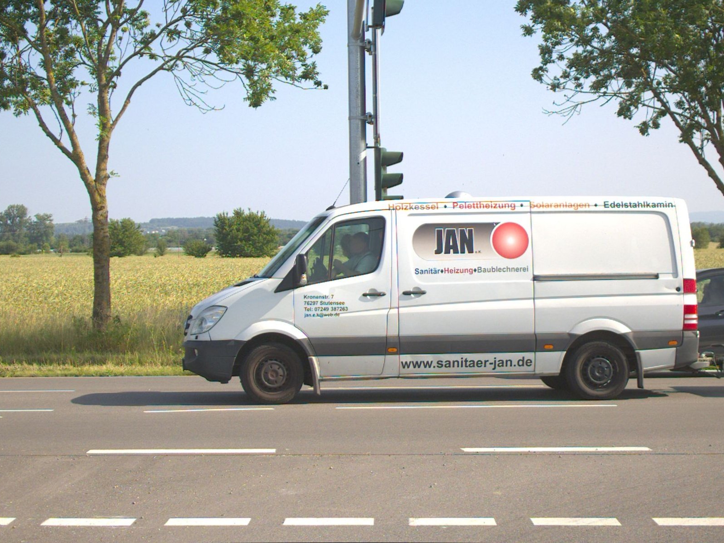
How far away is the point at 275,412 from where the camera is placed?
1610cm

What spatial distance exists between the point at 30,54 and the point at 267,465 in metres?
21.6

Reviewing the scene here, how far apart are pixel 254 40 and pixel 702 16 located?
8682mm

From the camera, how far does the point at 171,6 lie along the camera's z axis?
31.2 metres

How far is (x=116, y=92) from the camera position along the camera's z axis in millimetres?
32718

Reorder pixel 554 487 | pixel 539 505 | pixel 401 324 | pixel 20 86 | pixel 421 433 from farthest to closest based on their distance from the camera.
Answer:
pixel 20 86 → pixel 401 324 → pixel 421 433 → pixel 554 487 → pixel 539 505

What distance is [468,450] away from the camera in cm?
1264

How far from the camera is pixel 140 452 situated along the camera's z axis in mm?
12459

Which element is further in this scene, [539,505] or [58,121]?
[58,121]

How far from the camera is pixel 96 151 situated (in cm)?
3253

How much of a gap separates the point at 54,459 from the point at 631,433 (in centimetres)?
516

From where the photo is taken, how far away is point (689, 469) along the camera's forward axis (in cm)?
1142

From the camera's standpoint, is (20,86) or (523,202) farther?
(20,86)

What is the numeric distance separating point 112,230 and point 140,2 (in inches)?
218

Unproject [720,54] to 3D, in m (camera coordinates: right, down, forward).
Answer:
(7.97, -4.79, 34.53)

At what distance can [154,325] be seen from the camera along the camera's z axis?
3294 cm

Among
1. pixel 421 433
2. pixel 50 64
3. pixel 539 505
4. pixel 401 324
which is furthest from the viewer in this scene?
pixel 50 64

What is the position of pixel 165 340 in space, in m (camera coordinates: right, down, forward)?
(-4.14, 1.46, 32.67)

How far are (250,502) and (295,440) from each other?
372cm

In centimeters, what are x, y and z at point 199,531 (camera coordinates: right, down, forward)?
(-92, 147, 880)

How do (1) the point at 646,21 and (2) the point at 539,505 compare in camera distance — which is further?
(1) the point at 646,21

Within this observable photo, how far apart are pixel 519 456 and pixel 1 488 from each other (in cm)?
409

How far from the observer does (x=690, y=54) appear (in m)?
32.6
